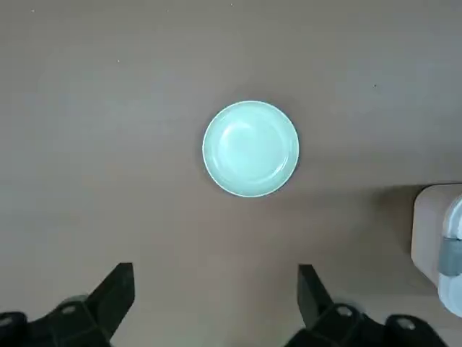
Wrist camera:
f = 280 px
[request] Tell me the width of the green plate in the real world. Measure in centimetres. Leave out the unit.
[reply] 20.1
